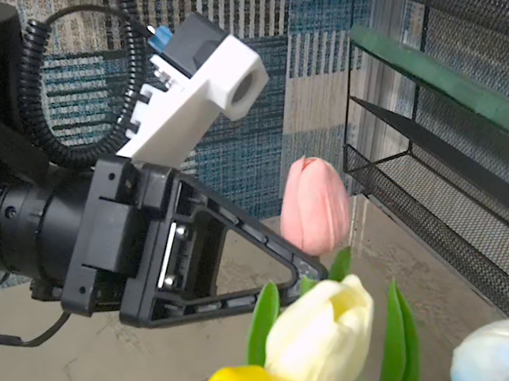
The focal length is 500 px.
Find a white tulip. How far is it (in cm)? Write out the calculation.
Location: (318, 343)
Opposite edges: (291, 304), (361, 369)
Span in the image = √((361 − 291)² + (369 − 304)²) = 96 px
Physical span ≈ 2.9 cm
Depth = focal length × physical span ÷ span in the image = 500 × 2.9 ÷ 96 = 15.1 cm
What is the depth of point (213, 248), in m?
0.235
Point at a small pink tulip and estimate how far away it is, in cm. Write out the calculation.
Location: (318, 202)
Opposite edges: (315, 158), (315, 255)
Span in the image = 255 − 158 = 97 px
Physical span ≈ 4.2 cm
Depth = focal length × physical span ÷ span in the image = 500 × 4.2 ÷ 97 = 21.6 cm
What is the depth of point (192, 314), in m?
0.228
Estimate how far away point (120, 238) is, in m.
0.218
